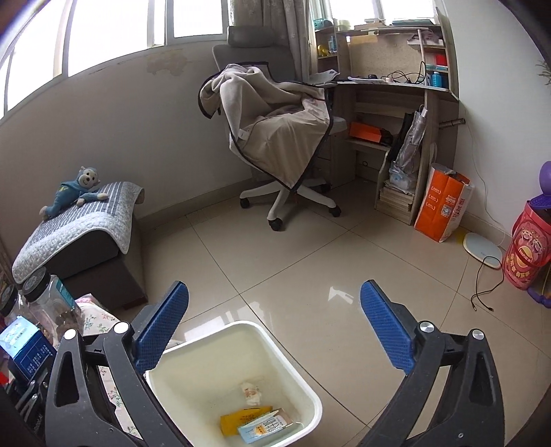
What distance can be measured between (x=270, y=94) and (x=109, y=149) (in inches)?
33.98

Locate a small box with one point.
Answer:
(267, 426)

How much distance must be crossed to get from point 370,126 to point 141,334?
139.6cm

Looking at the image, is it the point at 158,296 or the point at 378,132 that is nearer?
the point at 158,296

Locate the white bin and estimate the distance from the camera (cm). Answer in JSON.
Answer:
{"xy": [293, 370], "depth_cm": 24.5}

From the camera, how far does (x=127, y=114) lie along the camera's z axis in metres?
0.792

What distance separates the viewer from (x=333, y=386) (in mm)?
418

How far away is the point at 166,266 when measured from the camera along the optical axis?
33.26 inches

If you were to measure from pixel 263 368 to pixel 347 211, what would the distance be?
916 mm

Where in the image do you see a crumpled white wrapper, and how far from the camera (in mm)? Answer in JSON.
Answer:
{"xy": [250, 392], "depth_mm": 401}

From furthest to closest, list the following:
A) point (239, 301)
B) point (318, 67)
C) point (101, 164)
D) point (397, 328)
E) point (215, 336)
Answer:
point (318, 67), point (101, 164), point (239, 301), point (215, 336), point (397, 328)

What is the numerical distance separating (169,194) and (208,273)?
2.008ft

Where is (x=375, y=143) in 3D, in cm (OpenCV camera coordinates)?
(61.3, -50.4, 113.6)

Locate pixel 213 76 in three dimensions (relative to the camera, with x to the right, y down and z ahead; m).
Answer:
(-0.305, -0.727, 0.818)

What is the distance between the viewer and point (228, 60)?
0.859 m

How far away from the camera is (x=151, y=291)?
0.719 meters

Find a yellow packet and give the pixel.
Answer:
(241, 418)

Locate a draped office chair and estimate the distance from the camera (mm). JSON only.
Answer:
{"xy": [276, 138], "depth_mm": 723}

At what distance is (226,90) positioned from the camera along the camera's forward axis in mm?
684

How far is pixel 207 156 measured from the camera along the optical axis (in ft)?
3.864

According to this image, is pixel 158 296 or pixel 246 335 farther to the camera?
pixel 158 296

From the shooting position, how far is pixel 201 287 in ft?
2.420
